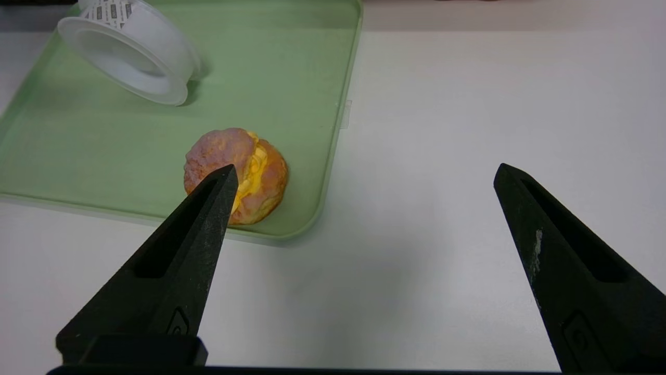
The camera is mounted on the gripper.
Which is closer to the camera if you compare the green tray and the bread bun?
The bread bun
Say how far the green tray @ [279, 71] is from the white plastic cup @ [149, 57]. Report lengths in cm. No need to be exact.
11 cm
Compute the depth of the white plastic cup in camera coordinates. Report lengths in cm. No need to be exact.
27 cm
